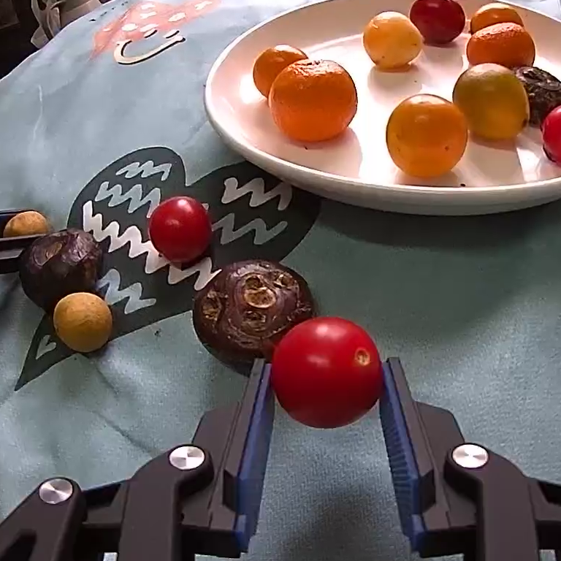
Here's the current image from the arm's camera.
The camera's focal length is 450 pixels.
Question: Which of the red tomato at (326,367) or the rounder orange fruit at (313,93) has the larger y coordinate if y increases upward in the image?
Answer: the rounder orange fruit

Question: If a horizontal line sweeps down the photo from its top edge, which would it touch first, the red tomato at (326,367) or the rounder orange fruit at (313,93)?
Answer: the rounder orange fruit

